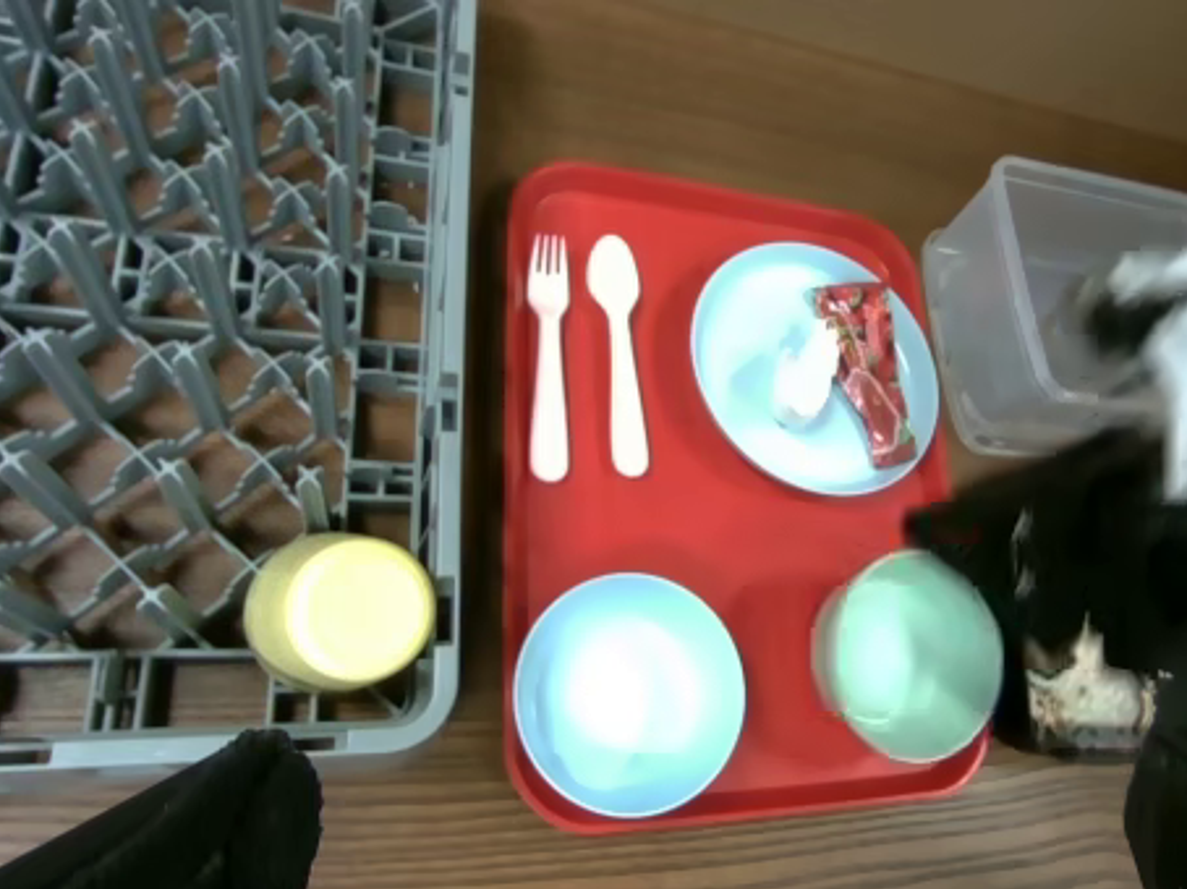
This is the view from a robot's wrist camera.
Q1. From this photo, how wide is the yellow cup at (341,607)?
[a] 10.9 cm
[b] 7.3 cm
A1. b

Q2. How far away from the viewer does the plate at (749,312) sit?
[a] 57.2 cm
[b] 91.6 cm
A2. a

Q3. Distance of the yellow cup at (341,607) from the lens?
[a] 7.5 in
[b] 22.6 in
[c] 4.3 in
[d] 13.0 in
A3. d

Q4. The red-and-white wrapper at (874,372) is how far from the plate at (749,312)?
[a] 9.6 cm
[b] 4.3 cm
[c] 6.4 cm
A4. a

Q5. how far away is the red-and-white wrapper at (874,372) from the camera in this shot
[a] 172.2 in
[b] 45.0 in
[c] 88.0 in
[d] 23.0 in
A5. d

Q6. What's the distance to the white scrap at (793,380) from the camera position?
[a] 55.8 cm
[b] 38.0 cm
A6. a

